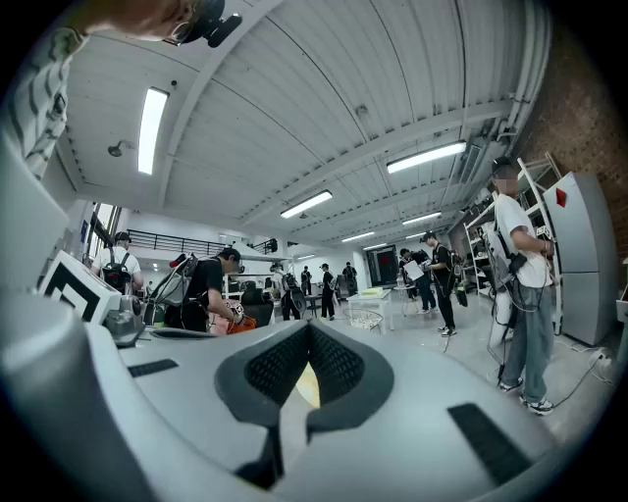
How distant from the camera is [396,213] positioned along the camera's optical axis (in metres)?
4.270

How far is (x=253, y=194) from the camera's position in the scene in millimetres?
2758

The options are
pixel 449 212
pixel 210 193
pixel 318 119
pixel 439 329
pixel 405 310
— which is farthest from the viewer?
pixel 449 212

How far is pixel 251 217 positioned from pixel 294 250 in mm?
2073

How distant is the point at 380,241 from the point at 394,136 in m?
3.834

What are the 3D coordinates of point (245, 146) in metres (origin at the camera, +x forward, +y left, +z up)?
(1.659, 0.920, 1.389)

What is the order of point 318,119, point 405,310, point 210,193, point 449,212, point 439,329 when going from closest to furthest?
point 318,119 < point 439,329 < point 210,193 < point 405,310 < point 449,212

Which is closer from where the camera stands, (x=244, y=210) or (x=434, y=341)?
(x=434, y=341)

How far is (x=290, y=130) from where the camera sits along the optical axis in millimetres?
1542

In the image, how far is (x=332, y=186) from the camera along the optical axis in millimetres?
2815

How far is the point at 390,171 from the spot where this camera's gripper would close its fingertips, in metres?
2.388

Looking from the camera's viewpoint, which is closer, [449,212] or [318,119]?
[318,119]

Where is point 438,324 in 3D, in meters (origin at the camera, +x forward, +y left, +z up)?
(2.060, -2.237, -1.346)

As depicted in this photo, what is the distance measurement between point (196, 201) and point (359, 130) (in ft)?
10.827

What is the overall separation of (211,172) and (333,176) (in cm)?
207.8

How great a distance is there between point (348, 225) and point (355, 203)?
118.6cm

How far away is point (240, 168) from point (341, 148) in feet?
5.149

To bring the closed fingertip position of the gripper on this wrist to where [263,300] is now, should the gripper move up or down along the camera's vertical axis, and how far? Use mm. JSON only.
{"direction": "down", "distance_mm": 461}

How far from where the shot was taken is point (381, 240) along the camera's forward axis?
4950 mm

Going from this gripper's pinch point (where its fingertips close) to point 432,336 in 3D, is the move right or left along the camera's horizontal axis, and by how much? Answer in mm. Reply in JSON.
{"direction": "right", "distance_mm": 1804}

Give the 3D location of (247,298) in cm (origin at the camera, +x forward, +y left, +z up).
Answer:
(148.9, 72.0, -53.0)

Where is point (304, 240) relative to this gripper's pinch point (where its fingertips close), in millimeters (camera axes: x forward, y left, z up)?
(4840, 316, 356)

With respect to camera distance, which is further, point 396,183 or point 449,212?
point 449,212

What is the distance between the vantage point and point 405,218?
465.3 centimetres

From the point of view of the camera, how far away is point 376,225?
4964 mm

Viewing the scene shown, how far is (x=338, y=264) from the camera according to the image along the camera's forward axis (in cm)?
474.0

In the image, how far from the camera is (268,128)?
1.469m
